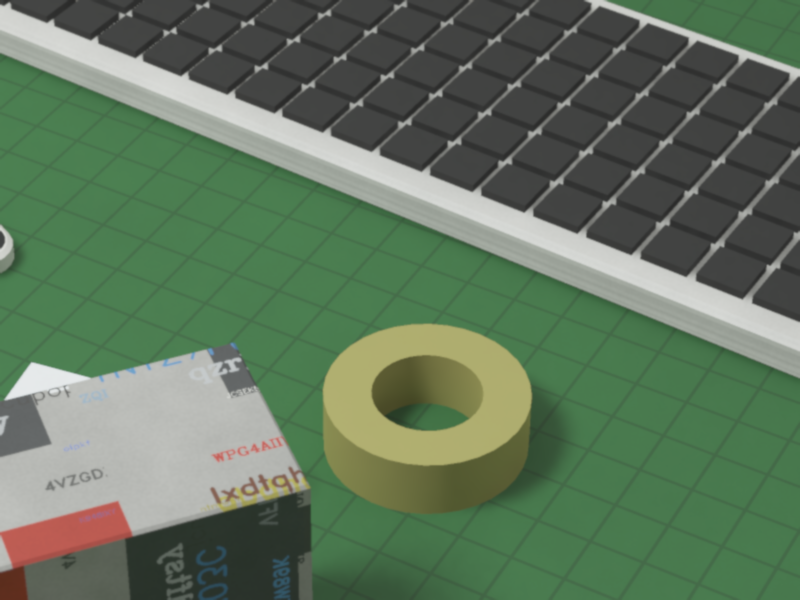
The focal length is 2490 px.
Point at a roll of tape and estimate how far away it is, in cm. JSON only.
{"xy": [426, 457], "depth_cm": 68.9}
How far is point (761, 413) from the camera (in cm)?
73.2
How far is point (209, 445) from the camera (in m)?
0.593
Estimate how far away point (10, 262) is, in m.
0.777
